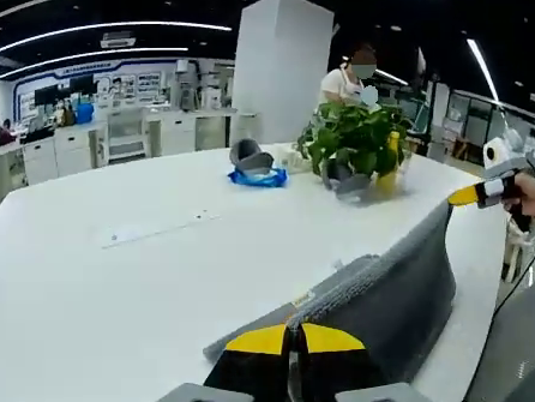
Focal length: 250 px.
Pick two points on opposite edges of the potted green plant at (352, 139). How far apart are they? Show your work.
True size ~ 36.1 cm
Edge pixels: (299, 136), (405, 143)
Size in the image = sqrt((405 - 299)**2 + (143 - 136)**2) = 106 px
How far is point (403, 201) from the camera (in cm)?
80.1
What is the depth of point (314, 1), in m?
2.832
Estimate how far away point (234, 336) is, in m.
0.278
